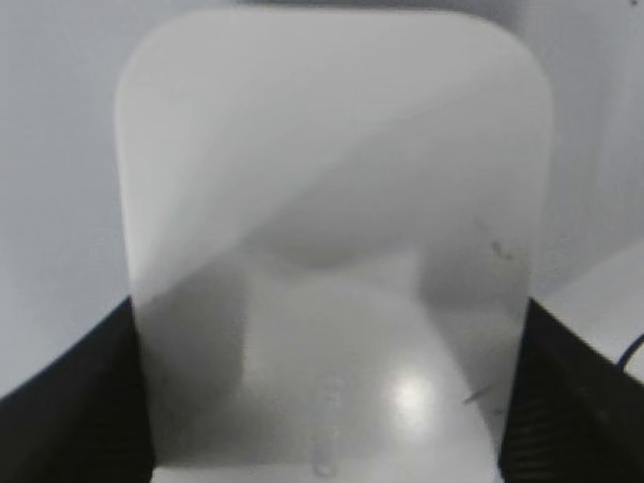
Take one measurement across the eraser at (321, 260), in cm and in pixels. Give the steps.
True size ≈ 6.0 cm
Edges: (128, 260), (529, 260)
Apparent size = 529 - 128 = 401 px
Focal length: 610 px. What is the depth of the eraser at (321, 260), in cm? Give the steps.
Distance = focal length × true size / apparent size = 610 × 6.0 / 401 = 9.1 cm
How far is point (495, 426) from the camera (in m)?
0.10
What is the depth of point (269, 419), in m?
0.10
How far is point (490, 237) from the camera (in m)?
0.09
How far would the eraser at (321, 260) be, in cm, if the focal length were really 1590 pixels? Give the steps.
Distance = focal length × true size / apparent size = 1590 × 6.0 / 401 = 23.8 cm
